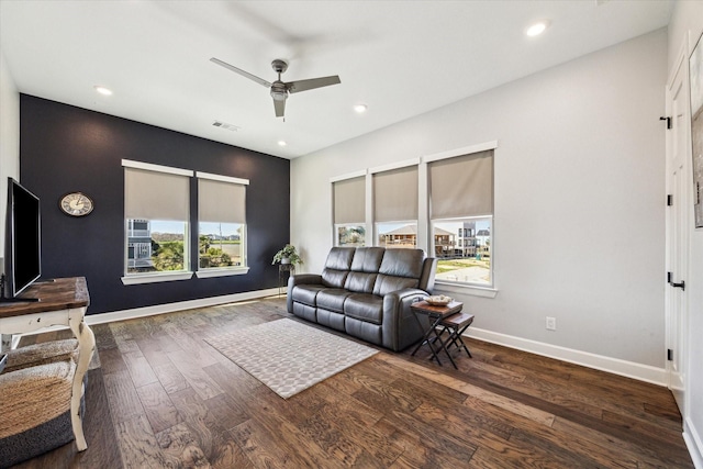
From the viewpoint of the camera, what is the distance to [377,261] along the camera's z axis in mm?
4168

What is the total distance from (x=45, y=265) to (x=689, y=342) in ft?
21.1

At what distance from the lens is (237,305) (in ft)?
16.9

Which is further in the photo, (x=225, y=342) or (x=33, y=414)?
(x=225, y=342)

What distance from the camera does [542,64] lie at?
292 cm

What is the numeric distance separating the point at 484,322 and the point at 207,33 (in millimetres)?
4197

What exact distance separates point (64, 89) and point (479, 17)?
15.6 feet

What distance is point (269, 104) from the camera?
3846 mm

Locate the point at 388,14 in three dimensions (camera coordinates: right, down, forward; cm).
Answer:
(30, -181, 232)

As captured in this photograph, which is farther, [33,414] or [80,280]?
[80,280]

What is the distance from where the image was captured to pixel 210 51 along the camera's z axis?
2752 mm

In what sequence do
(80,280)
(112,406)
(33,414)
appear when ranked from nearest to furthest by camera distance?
(33,414) < (112,406) < (80,280)

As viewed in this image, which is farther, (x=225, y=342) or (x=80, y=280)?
(x=225, y=342)

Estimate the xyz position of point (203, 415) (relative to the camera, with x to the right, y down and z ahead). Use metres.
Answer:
(-1.05, 1.29, 2.00)

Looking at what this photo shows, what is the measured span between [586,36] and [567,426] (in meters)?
3.20

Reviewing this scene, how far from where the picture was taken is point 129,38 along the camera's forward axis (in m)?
2.58

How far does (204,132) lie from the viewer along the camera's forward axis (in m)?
4.86

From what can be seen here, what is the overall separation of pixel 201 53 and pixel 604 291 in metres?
4.53

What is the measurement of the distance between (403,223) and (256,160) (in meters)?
3.46

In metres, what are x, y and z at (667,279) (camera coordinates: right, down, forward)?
(2.65, 0.38, 2.36)

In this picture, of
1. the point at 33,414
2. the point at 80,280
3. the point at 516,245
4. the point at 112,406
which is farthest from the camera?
the point at 516,245

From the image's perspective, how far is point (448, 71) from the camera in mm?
3074

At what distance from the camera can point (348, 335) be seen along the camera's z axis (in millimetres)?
3578
